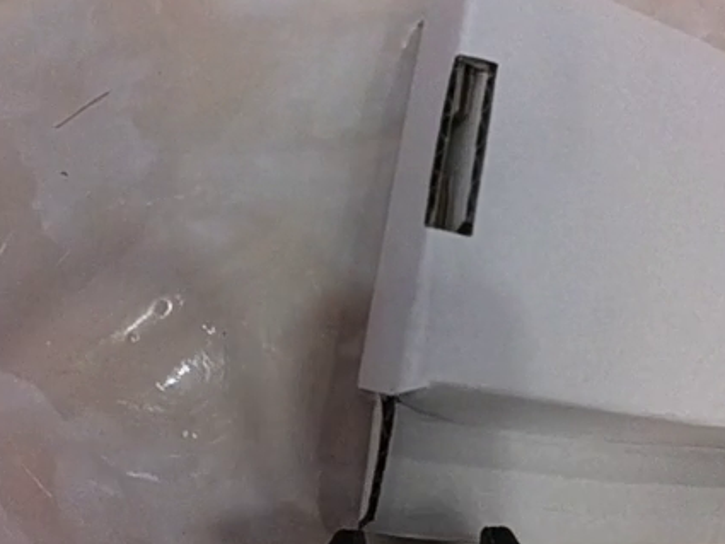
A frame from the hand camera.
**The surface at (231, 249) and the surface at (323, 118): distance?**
About 3 centimetres

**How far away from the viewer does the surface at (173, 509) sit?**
About 10 centimetres

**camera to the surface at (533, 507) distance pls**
About 11 centimetres

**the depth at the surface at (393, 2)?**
About 12 centimetres

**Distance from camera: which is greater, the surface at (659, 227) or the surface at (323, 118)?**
The surface at (323, 118)

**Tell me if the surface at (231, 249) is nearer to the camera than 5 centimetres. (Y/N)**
N

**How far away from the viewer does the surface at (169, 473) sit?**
About 10 centimetres

